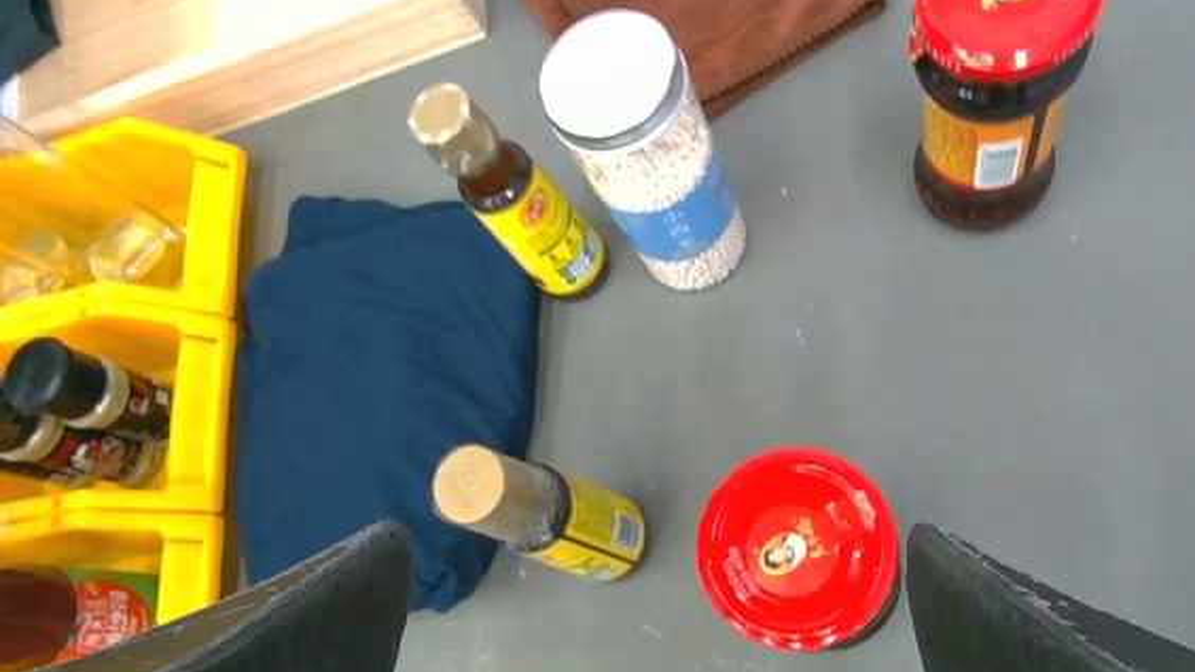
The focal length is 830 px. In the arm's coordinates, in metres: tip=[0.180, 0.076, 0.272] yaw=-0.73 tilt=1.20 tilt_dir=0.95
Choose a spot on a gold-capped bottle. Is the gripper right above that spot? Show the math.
Gold-capped bottle: pixel (505, 189)
Going straight down, the gripper lands at: (770, 610)
Offset right in the image ≈ -0.116 m
Offset up in the image ≈ 0.188 m
Image right, in the arm's axes = (cos(yaw), sin(yaw)) = (cos(-0.73), sin(-0.73)) = (0.745, -0.667)
Image up, in the arm's axes = (-sin(yaw), cos(yaw)) = (0.667, 0.745)
Move = offset right · image right + offset up · image up = -0.116 · (0.745, -0.667) + 0.188 · (0.667, 0.745) = (0.039, 0.217) m
Target = tip + move = (0.180, 0.076) + (0.039, 0.217) = (0.219, 0.293) m
Distance to move = √(0.039² + 0.217²) = 0.220 m
Lined up (within 0.02 m)? 0.220 ≥ 0.02, so no
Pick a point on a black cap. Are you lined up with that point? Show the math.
Black cap: pixel (58, 380)
Going straight down, the gripper lands at: (770, 610)
Offset right in the image ≈ -0.364 m
Offset up in the image ≈ 0.123 m
Image right, in the arm's axes = (cos(yaw), sin(yaw)) = (cos(-0.73), sin(-0.73)) = (0.745, -0.667)
Image up, in the arm's axes = (-sin(yaw), cos(yaw)) = (0.667, 0.745)
Move = offset right · image right + offset up · image up = -0.364 · (0.745, -0.667) + 0.123 · (0.667, 0.745) = (-0.189, 0.334) m
Target = tip + move = (0.180, 0.076) + (-0.189, 0.334) = (-0.009, 0.410) m
Distance to move = √((-0.189)² + 0.334²) = 0.384 m
Lined up (within 0.02 m)? 0.384 ≥ 0.02, so no
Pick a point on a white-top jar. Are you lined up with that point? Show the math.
White-top jar: pixel (619, 98)
Going straight down, the gripper lands at: (770, 610)
Offset right in the image ≈ -0.049 m
Offset up in the image ≈ 0.191 m
Image right, in the arm's axes = (cos(yaw), sin(yaw)) = (cos(-0.73), sin(-0.73)) = (0.745, -0.667)
Image up, in the arm's axes = (-sin(yaw), cos(yaw)) = (0.667, 0.745)
Move = offset right · image right + offset up · image up = -0.049 · (0.745, -0.667) + 0.191 · (0.667, 0.745) = (0.091, 0.175) m
Target = tip + move = (0.180, 0.076) + (0.091, 0.175) = (0.271, 0.251) m
Distance to move = √(0.091² + 0.175²) = 0.197 m
Lined up (within 0.02 m)? 0.197 ≥ 0.02, so no
